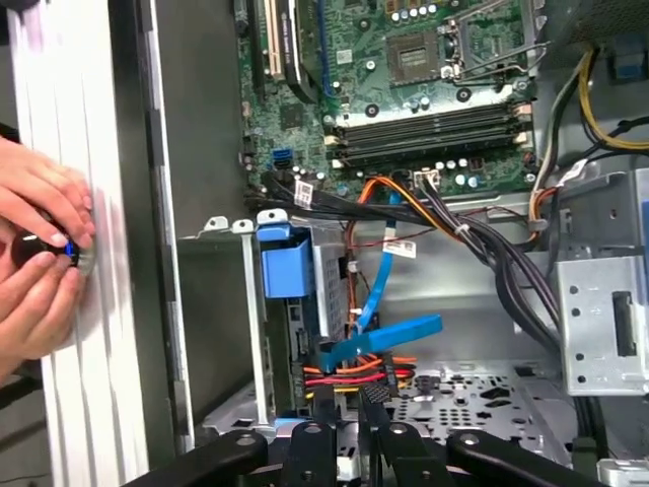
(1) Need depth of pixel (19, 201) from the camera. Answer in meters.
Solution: 0.392 meters
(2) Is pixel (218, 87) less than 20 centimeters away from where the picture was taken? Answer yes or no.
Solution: No
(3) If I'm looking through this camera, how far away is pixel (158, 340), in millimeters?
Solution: 221 millimeters
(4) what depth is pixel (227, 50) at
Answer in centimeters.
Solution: 35.8 centimeters
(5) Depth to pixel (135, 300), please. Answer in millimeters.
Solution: 224 millimeters
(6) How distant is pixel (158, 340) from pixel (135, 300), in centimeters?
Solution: 2.6 centimeters
